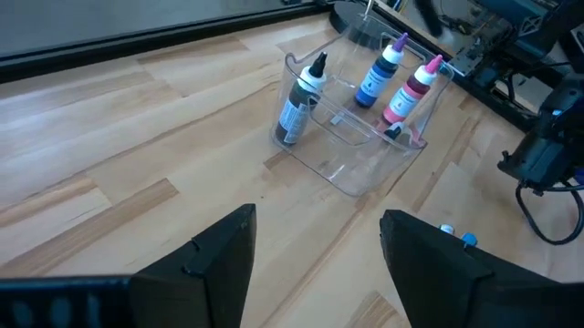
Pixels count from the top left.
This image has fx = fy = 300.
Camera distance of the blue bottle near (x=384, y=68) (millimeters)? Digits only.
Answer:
430
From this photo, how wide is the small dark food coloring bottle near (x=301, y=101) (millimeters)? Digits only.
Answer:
30
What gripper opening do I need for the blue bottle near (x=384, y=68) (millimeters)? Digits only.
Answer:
33
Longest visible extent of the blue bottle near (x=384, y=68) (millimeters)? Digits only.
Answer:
118
